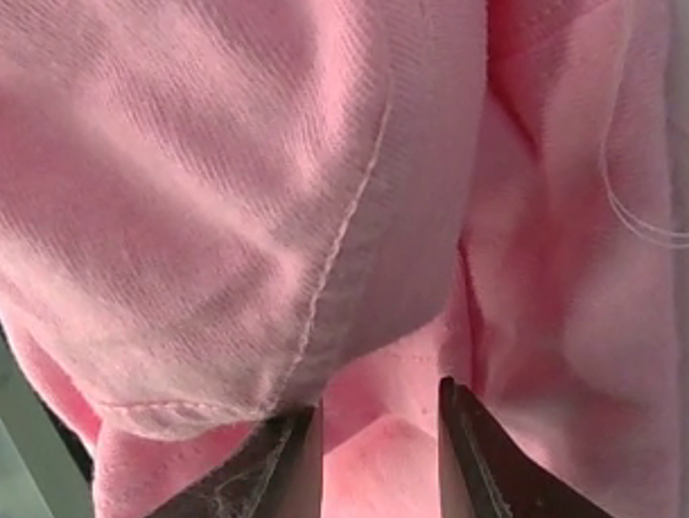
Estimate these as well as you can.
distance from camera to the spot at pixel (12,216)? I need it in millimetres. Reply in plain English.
The z-distance from the camera to the spot at pixel (12,216) is 106 millimetres.

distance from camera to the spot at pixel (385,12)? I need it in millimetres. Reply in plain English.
The z-distance from the camera to the spot at pixel (385,12) is 87 millimetres.

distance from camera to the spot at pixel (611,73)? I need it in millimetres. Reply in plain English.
The z-distance from the camera to the spot at pixel (611,73) is 104 millimetres.

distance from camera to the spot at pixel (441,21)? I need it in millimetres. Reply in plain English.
The z-distance from the camera to the spot at pixel (441,21) is 93 millimetres.

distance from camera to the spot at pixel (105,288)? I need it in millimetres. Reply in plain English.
The z-distance from the camera to the spot at pixel (105,288) is 109 millimetres.

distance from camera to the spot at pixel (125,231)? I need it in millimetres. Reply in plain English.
The z-distance from the camera to the spot at pixel (125,231) is 106 millimetres.

